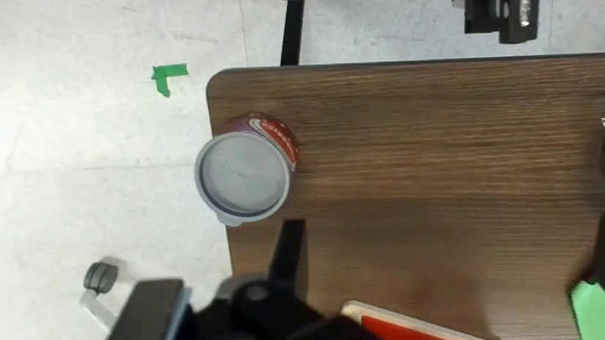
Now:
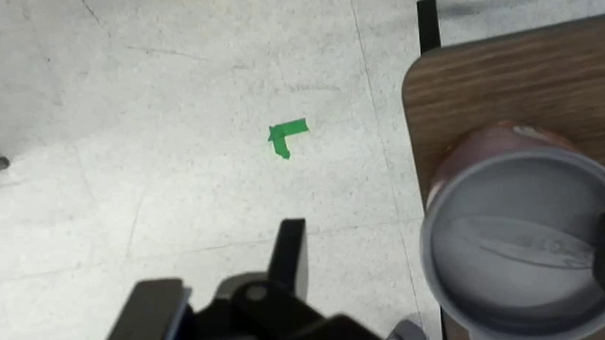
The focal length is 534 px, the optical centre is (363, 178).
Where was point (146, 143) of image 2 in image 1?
[33, 65]
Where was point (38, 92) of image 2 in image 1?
out of view
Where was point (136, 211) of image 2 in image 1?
[19, 127]
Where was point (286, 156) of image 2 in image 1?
[166, 94]
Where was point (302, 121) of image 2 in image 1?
[183, 65]
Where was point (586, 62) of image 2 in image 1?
[290, 87]
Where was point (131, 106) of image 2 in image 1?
[20, 29]
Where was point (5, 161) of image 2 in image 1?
out of view
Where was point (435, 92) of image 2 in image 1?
[219, 91]
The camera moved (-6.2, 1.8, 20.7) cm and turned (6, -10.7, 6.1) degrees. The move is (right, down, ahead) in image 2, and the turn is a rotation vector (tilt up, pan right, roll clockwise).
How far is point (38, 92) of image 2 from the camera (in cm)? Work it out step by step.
Same point in image 1: out of view, so can't triangulate
Depth: about 104.2 cm
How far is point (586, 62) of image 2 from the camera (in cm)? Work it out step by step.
Same point in image 1: (290, 87)
Lens distortion: small
Corrected for the turn = (290, 87) rotated by (-6, 10.7, -6.1) degrees = (384, 147)
Disparity in x = 384 - 586 = -202 px
Pixels from centre = 384 - 363 = 21 px
Depth = (focal length * move right - pixels from centre * move ahead) / disparity = (534 * (-6.2) - 21 * 20.7) / (-202) = (-3310.8 - 434.7) / (-202) = -3745.5 / (-202) = 18.5 cm
